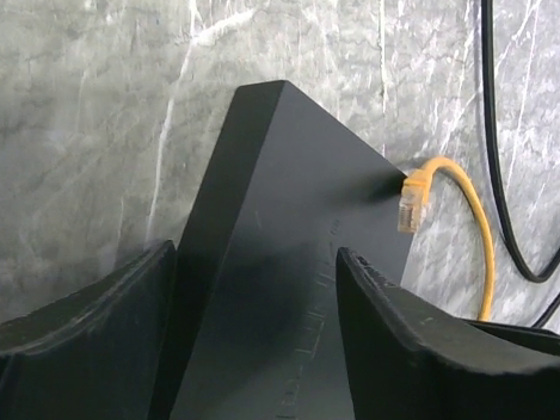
Question: Looking at this photo, would you say the point at (x=509, y=300) is nearer to the camera than the point at (x=68, y=307)? Yes or no?
Answer: No.

Question: Give the depth of the point at (x=124, y=217) relative to the camera. I need it in centimetres.
Answer: About 14.1 centimetres.

Question: Estimate the true distance between the point at (x=68, y=307) and the point at (x=509, y=300). I need it in centimetres.
Answer: About 37.4 centimetres.

Question: How much distance separates the camera from the point at (x=171, y=201), in centimetres?
Answer: About 15.2 centimetres.

Question: How far does the camera sit from the point at (x=45, y=160), in centimetres?
Answer: About 12.4 centimetres.

